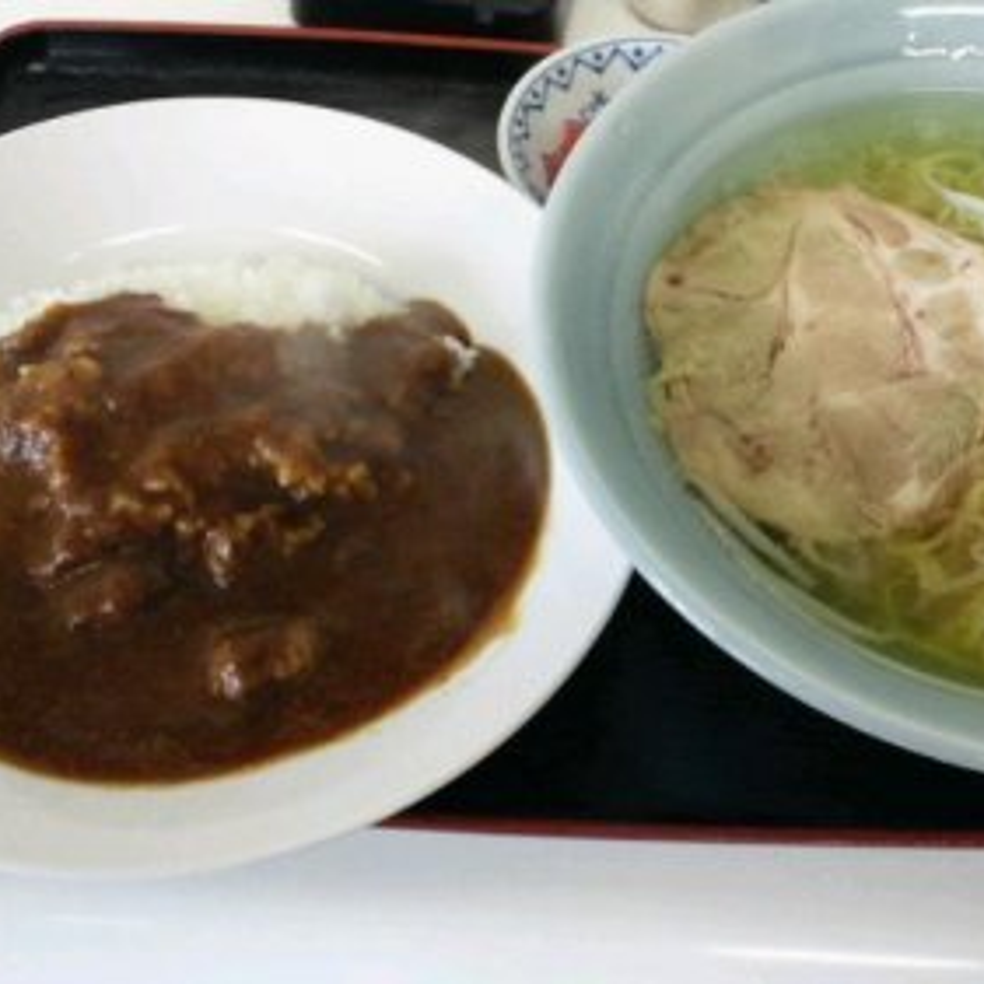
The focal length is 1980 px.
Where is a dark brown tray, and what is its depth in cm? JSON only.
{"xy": [649, 663], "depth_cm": 49.5}
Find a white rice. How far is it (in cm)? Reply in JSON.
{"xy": [211, 299], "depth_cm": 55.2}
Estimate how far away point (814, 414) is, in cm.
49.5
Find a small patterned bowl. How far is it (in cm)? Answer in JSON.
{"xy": [565, 106], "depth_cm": 60.0}
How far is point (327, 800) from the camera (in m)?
0.441
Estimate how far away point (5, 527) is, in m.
0.490
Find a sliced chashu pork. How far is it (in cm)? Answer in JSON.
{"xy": [828, 358], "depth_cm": 50.5}
